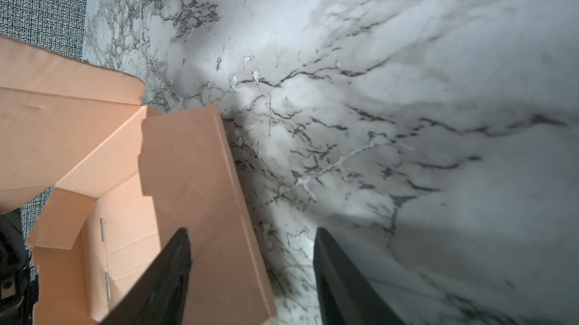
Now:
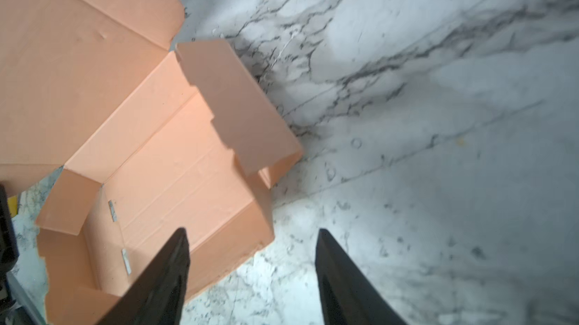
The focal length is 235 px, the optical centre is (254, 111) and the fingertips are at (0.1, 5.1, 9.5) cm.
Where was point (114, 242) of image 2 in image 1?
[101, 262]
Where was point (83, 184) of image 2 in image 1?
[76, 200]
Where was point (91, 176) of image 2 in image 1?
[84, 192]
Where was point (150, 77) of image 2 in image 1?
[124, 126]
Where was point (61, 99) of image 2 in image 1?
[15, 154]
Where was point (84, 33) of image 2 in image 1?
[9, 109]
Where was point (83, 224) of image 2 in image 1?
[78, 235]
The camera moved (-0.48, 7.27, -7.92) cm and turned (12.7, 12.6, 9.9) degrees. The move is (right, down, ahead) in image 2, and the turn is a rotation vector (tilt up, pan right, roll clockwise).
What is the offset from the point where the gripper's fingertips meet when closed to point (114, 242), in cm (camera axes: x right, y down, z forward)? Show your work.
In image 1: (101, 262)
Lens distortion: small
Corrected for the turn = (101, 262) rotated by (-12.7, -12.6, -9.9) degrees = (10, 442)
Disparity in y = 442 − 242 = 200 px
Pixels from centre = 442 − 111 = 331 px
Depth = (focal length × move down − pixels from centre × move ahead) / disparity = (235 × 7.27 − 331 × (-7.92)) / 200 = (1708.45 − (-2621.52)) / 200 = 4329.97 / 200 = 21.6 cm
Right of the camera ≈ -12.9 cm
Down from the camera ≈ 11.3 cm
From the fingertips = (right, down, depth) − fingertips = (-12.9, 11.3, 21.6) − (0.1, 5.1, 9.5) = (-13.0, 6.2, 12.1) cm
Between the fingers? no
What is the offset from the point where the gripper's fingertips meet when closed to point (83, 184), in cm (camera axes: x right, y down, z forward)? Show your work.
In image 1: (76, 200)
Lens distortion: small
Corrected for the turn = (76, 200) rotated by (-12.7, -12.6, -9.9) degrees = (-32, 349)
Disparity in y = 349 − 184 = 165 px
Pixels from centre = 349 − 111 = 238 px
Depth = (focal length × move down − pixels from centre × move ahead) / disparity = (235 × 7.27 − 238 × (-7.92)) / 165 = (1708.45 − (-1884.96)) / 165 = 3593.41 / 165 = 21.8 cm
Right of the camera ≈ -15.8 cm
Down from the camera ≈ 6.4 cm
From the fingertips = (right, down, depth) − fingertips = (-15.8, 6.4, 21.8) − (0.1, 5.1, 9.5) = (-15.9, 1.3, 12.3) cm
Between the fingers? no
